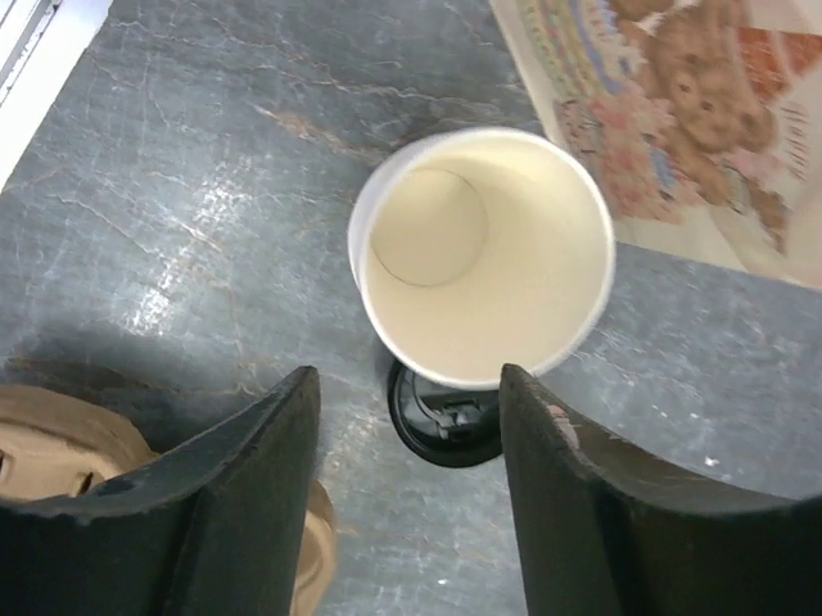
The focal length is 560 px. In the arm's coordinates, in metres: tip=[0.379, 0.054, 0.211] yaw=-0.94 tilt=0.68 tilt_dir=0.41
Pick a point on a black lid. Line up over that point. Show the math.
Black lid: at (445, 420)
Where the gripper would land: (389, 343)
Offset right in the image ≈ 0.055 m
Offset up in the image ≈ -0.097 m
Image right, in the arm's axes = (cos(yaw), sin(yaw)) = (cos(-0.94), sin(-0.94)) = (0.590, -0.808)
Image up, in the arm's axes = (-sin(yaw), cos(yaw)) = (0.808, 0.590)
Move = offset right × image right + offset up × image up = 0.055 × (0.590, -0.808) + (-0.097) × (0.808, 0.590) = (-0.046, -0.102) m
Target = tip + move = (0.379, 0.054) + (-0.046, -0.102) = (0.333, -0.048) m
Distance to move = √((-0.046)² + (-0.102)²) = 0.112 m
Lined up before the move (within 0.02 m)? 0.112 ≥ 0.02, so no
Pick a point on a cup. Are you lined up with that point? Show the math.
Cup: at (479, 221)
Where the gripper would land: (389, 343)
Offset right in the image ≈ 0.063 m
Offset up in the image ≈ 0.032 m
Image right, in the arm's axes = (cos(yaw), sin(yaw)) = (cos(-0.94), sin(-0.94)) = (0.590, -0.808)
Image up, in the arm's axes = (-sin(yaw), cos(yaw)) = (0.808, 0.590)
Move = offset right × image right + offset up × image up = 0.063 × (0.590, -0.808) + 0.032 × (0.808, 0.590) = (0.063, -0.032) m
Target = tip + move = (0.379, 0.054) + (0.063, -0.032) = (0.442, 0.022) m
Distance to move = √(0.063² + (-0.032)²) = 0.071 m
Lined up (within 0.02 m)? 0.071 ≥ 0.02, so no
